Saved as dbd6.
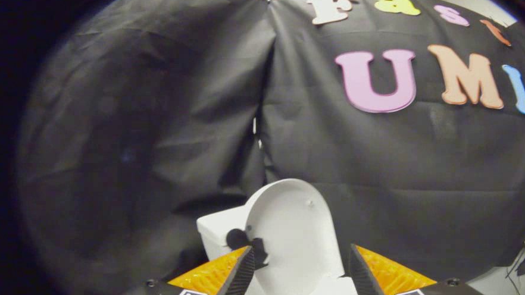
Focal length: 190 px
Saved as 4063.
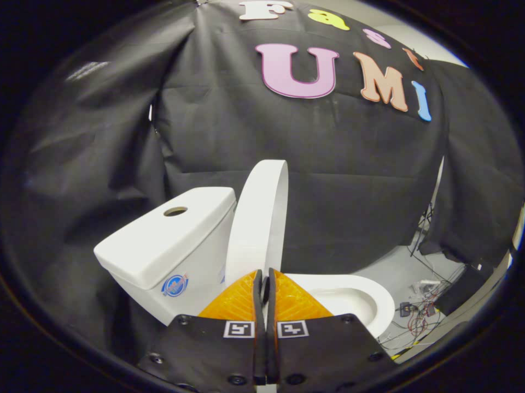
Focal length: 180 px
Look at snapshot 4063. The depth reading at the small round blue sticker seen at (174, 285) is 19.3 centimeters.
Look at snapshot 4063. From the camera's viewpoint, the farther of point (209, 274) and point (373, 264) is point (373, 264).
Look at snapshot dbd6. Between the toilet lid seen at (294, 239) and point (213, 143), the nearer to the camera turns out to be the toilet lid seen at (294, 239).
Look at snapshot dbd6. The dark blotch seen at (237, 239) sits 31.8 centimeters from the camera.
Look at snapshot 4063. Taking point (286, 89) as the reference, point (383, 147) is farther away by 9.7 centimeters.
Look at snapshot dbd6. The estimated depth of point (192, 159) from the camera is 55.7 centimeters.
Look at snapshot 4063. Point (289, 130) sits 56.5 centimeters from the camera.
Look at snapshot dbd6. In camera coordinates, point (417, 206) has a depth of 49.7 centimeters.
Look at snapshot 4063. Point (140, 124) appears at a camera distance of 38.1 centimeters.
